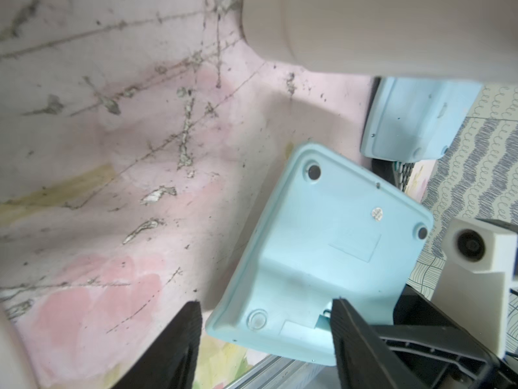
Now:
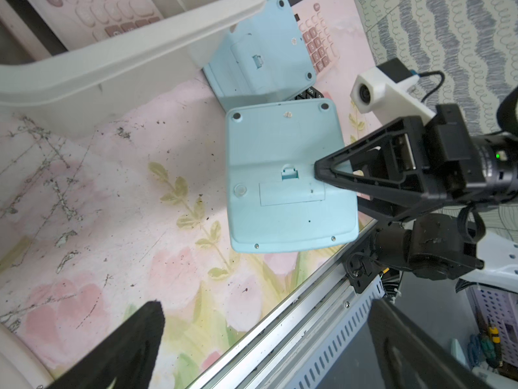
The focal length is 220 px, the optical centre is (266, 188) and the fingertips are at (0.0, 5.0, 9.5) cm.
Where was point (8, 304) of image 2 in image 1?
[25, 271]
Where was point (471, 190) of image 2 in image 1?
out of view
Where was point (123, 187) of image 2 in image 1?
[253, 158]
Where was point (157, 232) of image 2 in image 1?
[250, 233]
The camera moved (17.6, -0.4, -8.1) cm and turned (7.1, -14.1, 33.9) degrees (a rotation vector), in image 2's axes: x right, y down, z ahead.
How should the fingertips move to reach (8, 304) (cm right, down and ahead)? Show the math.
In image 1: (25, 271)
Lens distortion: small
Without the rotation = (25, 271) rotated by (-7.1, 14.1, -33.9) degrees = (184, 382)
Disparity in x = 184 - 8 = 176 px
Pixels from centre = 184 - 266 = -82 px
Depth = (focal length × move right - pixels from centre × move ahead) / disparity = (220 × 17.6 - (-82) × (-8.1)) / 176 = (3872 - 664.2) / 176 = 3207.8 / 176 = 18.2 cm
Right of the camera ≈ -21.4 cm
Down from the camera ≈ 9.1 cm
Offset = (right, down, depth) - fingertips = (-21.4, 9.1, 18.2) - (0.0, 5.0, 9.5) = (-21.4, 4.1, 8.7) cm
Would the fingertips close on that exact spot? no
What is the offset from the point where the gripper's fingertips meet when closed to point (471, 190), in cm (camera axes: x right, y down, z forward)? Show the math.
In image 1: out of view, so can't triangulate
Depth ≈ 14.4 cm
Right of the camera = (x - centre x) × depth / focal length = (471 - 266) × 14.4 / 220 = 13.4 cm
Down from the camera = (y - centre y) × depth / focal length = (190 - 188) × 14.4 / 220 = 0.1 cm
Offset = (right, down, depth) - fingertips = (13.4, 0.1, 14.4) - (0.0, 5.0, 9.5) = (13.4, -4.9, 4.9) cm
Would the fingertips close on that exact spot? no
